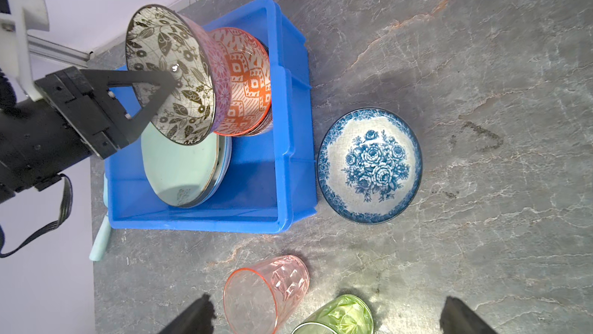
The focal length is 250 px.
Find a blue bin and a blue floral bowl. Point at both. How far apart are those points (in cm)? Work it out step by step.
Blue bin: pixel (266, 195), depth ~ 39.1 cm
Blue floral bowl: pixel (371, 154), depth ~ 31.4 cm
Offset in the image plane ~ 15.8 cm
Depth offset = 39.1 - 31.4 = 7.7 cm
Total distance = sqrt(offset in the image plane**2 + depth offset**2) = sqrt(15.8**2 + 7.7**2) = 17.6 cm
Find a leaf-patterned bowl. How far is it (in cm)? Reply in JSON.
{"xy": [169, 44], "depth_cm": 26.1}
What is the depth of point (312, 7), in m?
0.364
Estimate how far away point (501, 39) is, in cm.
26.4
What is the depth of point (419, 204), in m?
0.299
